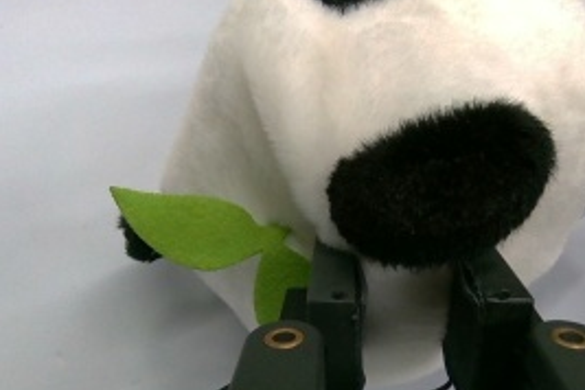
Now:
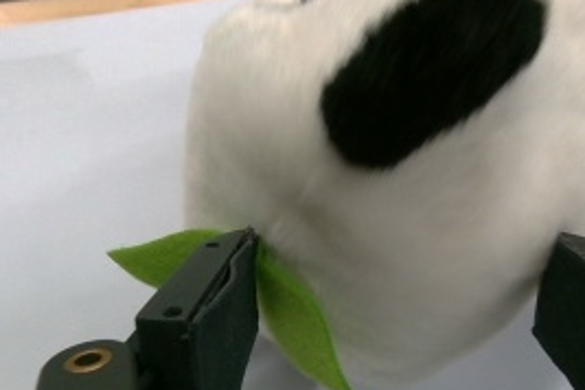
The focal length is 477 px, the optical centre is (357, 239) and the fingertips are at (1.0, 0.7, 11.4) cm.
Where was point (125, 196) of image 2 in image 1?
[105, 123]
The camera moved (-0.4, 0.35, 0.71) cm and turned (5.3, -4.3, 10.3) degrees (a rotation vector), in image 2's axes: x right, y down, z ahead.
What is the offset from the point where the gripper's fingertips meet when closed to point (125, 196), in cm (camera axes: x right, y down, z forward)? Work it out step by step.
Same point in image 1: (105, 123)
Lens distortion: too large to triangulate
Depth: about 20.7 cm
Right of the camera = (x - centre x) * depth / focal length = (125 - 357) * 20.7 / 477 = -10.1 cm
Down from the camera = (y - centre y) * depth / focal length = (196 - 239) * 20.7 / 477 = -1.9 cm
Offset = (right, down, depth) - fingertips = (-10.1, -1.9, 20.7) - (1.0, 0.7, 11.4) = (-11.1, -2.6, 9.3) cm
Would closing now pinch that exact spot? no
